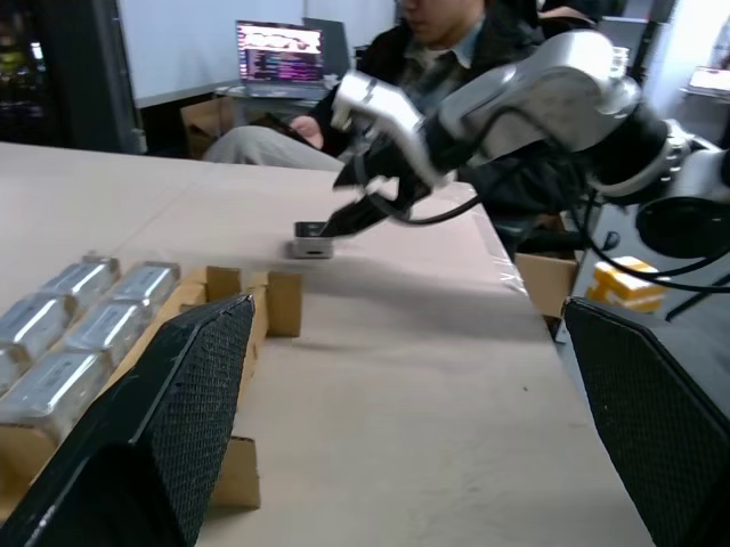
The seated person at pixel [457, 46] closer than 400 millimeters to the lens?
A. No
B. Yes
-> A. No
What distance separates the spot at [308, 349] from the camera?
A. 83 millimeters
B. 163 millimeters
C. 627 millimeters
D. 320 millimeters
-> D. 320 millimeters
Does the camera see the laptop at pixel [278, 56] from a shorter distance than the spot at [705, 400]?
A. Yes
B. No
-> B. No
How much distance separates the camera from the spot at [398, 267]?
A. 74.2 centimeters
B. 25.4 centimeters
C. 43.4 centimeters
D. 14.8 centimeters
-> C. 43.4 centimeters
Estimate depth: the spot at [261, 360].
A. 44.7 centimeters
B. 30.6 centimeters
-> B. 30.6 centimeters
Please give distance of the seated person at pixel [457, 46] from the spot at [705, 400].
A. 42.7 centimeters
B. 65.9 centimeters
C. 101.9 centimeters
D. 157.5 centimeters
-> C. 101.9 centimeters
